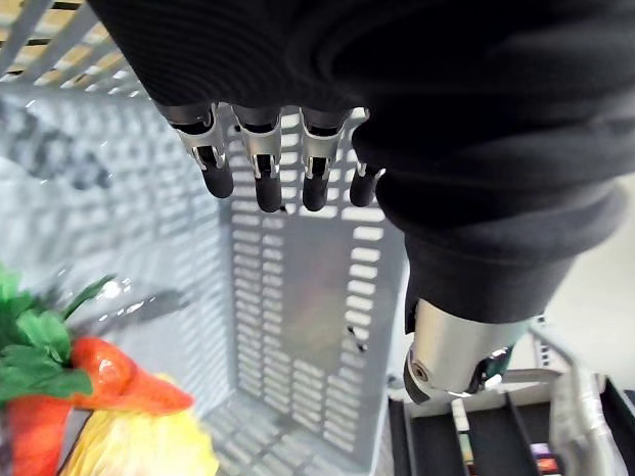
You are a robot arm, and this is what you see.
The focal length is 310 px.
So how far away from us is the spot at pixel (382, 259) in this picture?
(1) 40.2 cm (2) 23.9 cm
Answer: (2)
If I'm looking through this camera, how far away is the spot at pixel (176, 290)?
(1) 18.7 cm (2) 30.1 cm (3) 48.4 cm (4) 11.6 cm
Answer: (2)
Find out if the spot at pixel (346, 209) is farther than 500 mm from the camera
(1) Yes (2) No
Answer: (2)
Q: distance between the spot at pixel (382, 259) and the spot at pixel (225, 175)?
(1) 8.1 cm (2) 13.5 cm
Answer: (2)
